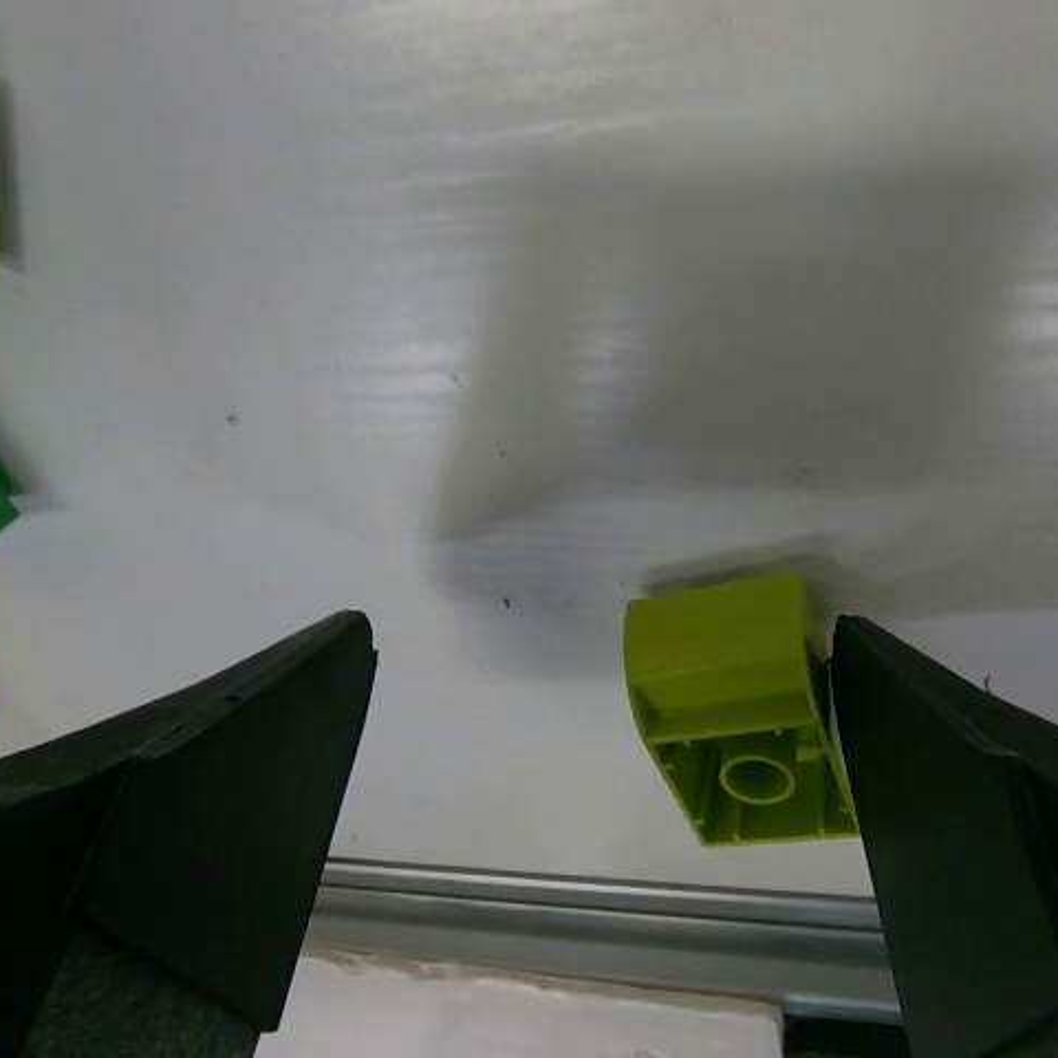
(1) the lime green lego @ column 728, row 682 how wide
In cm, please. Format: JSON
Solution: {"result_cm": 3}
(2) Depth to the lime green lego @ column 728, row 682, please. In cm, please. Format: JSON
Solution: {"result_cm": 14}
